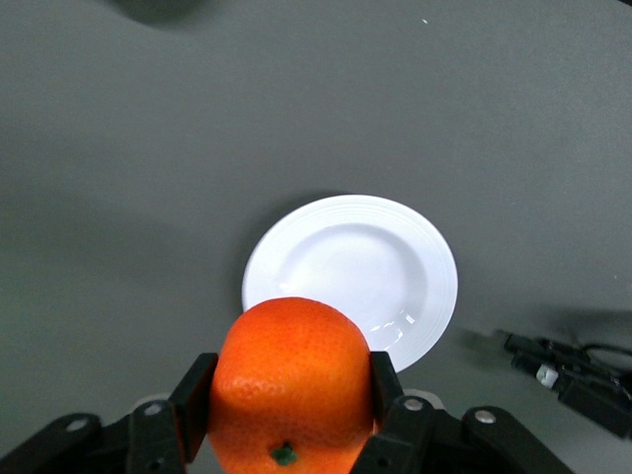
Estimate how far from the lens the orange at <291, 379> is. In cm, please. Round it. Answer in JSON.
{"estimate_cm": 13}
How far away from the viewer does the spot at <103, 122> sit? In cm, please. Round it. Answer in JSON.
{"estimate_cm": 36}
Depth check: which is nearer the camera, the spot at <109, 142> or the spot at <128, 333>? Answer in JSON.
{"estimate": "spot at <109, 142>"}
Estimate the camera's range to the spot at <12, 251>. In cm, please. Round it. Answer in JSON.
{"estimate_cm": 40}
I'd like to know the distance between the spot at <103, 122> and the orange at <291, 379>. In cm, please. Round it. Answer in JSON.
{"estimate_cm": 34}
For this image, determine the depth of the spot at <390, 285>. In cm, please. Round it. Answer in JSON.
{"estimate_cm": 42}
